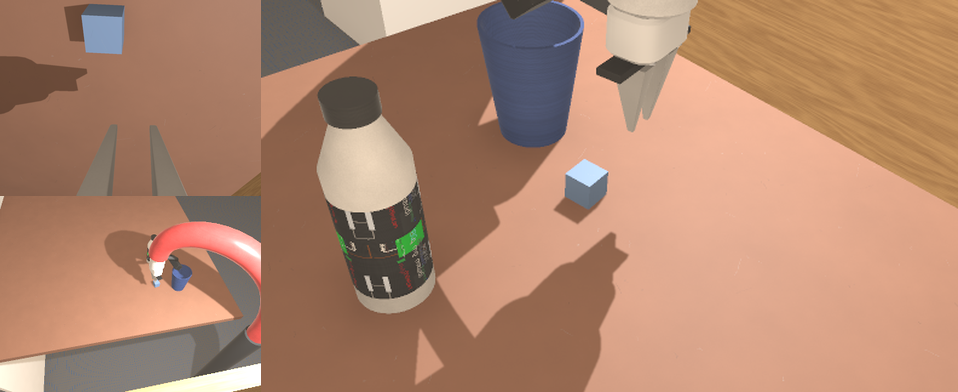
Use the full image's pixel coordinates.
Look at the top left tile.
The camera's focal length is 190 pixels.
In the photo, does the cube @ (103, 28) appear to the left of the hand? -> Yes
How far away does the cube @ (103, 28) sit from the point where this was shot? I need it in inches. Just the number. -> 5
